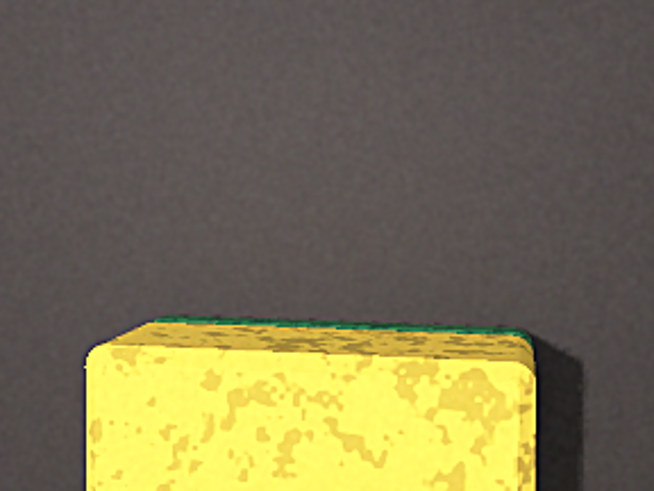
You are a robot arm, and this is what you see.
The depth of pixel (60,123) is 16 cm.
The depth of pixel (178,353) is 13 cm.
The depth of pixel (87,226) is 16 cm.
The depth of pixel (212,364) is 13 cm.
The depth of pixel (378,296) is 16 cm.
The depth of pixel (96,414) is 14 cm.
